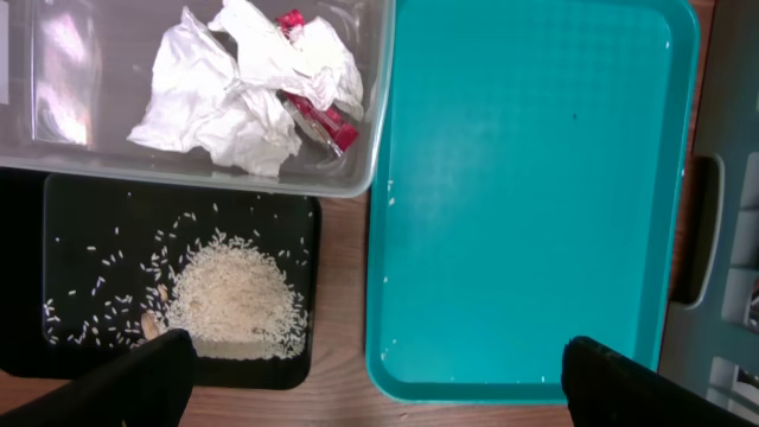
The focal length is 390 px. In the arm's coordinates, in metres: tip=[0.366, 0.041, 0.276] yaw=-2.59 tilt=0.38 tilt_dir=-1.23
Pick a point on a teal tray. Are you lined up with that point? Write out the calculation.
Teal tray: pixel (525, 191)
Where the gripper would land: (357, 223)
Error right in the image ≈ 0.167 m
Error up in the image ≈ 0.032 m
Image right, in the arm's axes = (cos(yaw), sin(yaw)) = (cos(-2.59), sin(-2.59)) = (-0.852, -0.524)
Image up, in the arm's axes = (-sin(yaw), cos(yaw)) = (0.524, -0.852)
Move = error right · image right + error up · image up = 0.167 · (-0.852, -0.524) + 0.032 · (0.524, -0.852) = (-0.126, -0.115) m
New position = tip + move = (0.366, 0.041) + (-0.126, -0.115) = (0.240, -0.074) m
Distance to move = √((-0.126)² + (-0.115)²) = 0.171 m
Lined up (within 0.02 m)? 0.171 ≥ 0.02, so no
